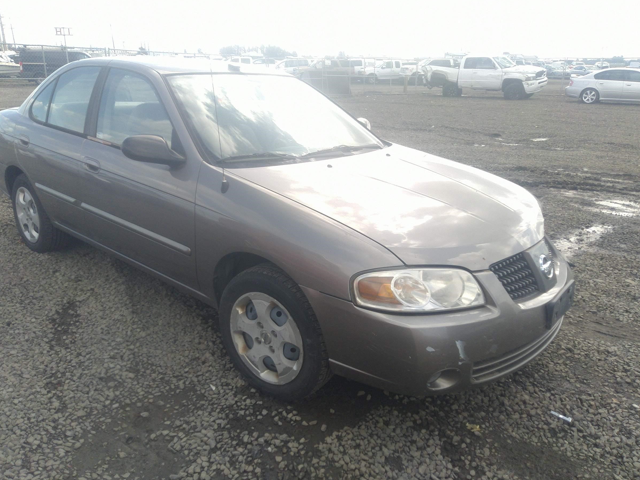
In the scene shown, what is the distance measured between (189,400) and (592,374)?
2.23 metres

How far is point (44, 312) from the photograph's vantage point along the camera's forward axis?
3689mm

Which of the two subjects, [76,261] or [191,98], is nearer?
[191,98]

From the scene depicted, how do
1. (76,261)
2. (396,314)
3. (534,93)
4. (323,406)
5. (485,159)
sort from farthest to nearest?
1. (534,93)
2. (485,159)
3. (76,261)
4. (323,406)
5. (396,314)

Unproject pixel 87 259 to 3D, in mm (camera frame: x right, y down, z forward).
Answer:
(-1979, 165, 4622)

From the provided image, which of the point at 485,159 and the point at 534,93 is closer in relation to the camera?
the point at 485,159

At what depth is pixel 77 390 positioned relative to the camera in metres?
2.87

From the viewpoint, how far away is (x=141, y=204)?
3.31 meters

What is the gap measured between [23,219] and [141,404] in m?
2.82

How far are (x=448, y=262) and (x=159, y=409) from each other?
1.61 meters

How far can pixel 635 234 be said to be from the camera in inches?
215

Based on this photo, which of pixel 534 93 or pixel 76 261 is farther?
pixel 534 93

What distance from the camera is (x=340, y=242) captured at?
8.04ft

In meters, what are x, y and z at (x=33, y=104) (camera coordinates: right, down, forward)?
(-2.42, -1.15, 4.57)

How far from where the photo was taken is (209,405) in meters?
2.78

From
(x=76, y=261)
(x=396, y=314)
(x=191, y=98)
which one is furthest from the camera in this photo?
(x=76, y=261)

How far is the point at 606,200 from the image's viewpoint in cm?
679

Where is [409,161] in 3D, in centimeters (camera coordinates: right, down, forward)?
(60, -53, 366)

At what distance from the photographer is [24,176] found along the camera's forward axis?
4563 mm

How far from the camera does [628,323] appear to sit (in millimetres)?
3649

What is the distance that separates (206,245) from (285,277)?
602 mm

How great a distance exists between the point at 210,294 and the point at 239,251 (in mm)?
468

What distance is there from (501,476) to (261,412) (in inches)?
45.1
